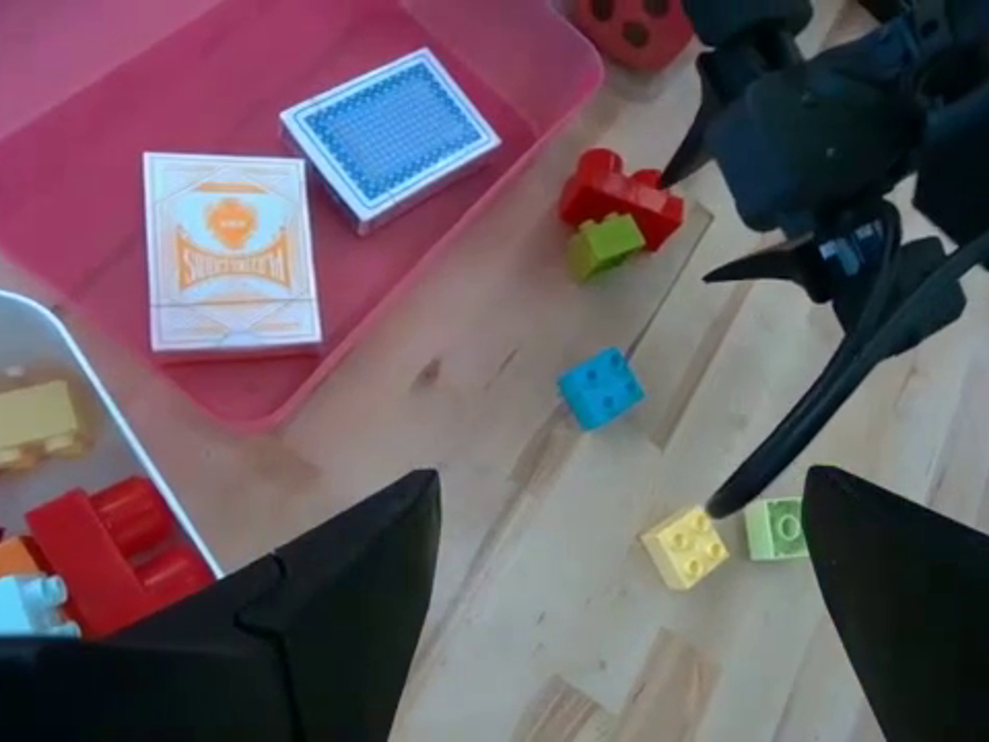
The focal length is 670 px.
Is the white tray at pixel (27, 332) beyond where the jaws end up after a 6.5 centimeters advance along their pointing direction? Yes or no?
Yes.
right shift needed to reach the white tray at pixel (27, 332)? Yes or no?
No.
